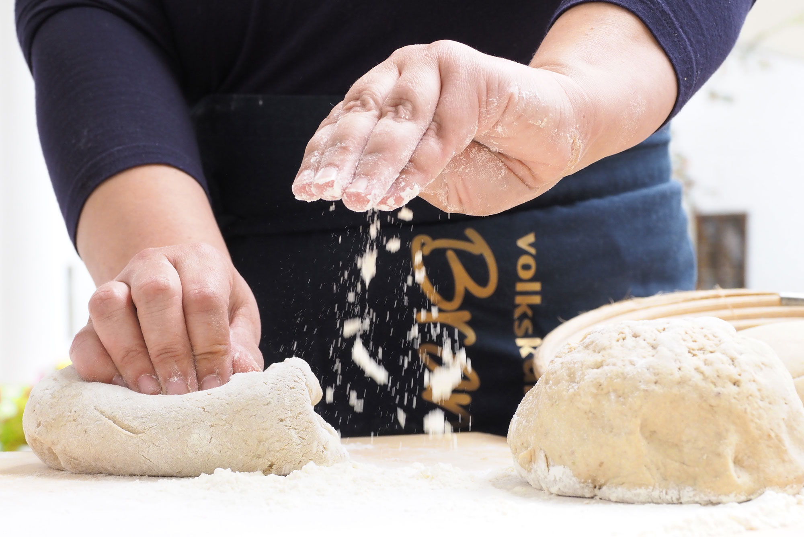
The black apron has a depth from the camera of 91.2 cm.
